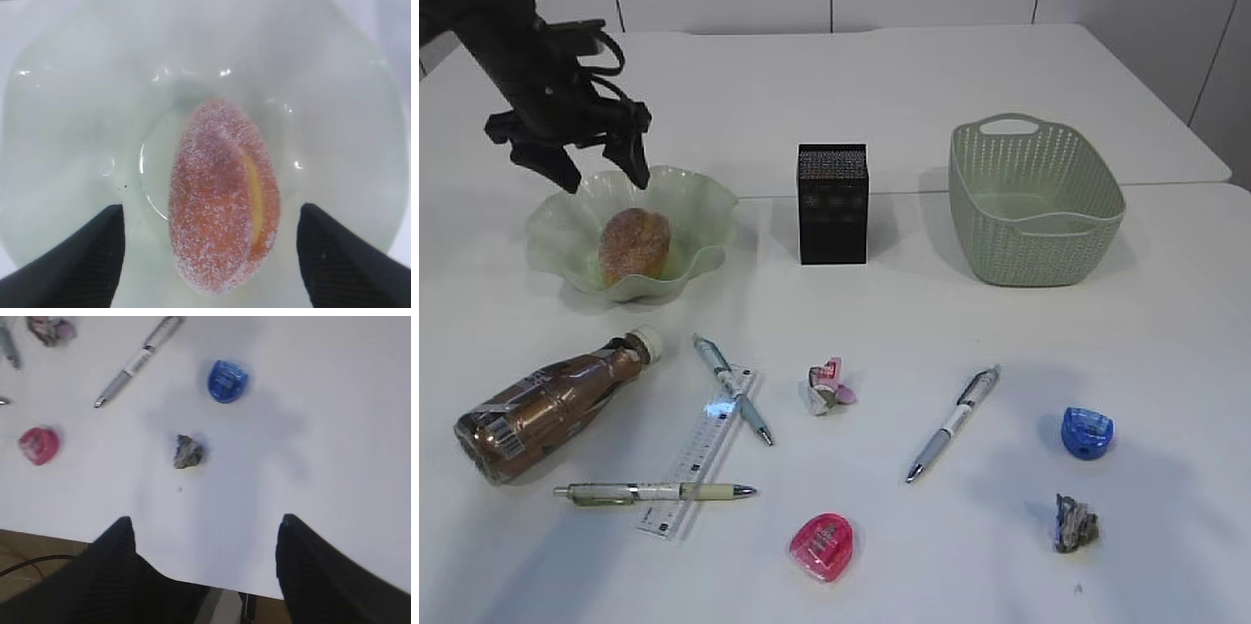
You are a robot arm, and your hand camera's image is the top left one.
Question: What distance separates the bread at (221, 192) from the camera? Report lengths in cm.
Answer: 16.3 centimetres

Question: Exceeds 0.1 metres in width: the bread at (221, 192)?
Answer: No

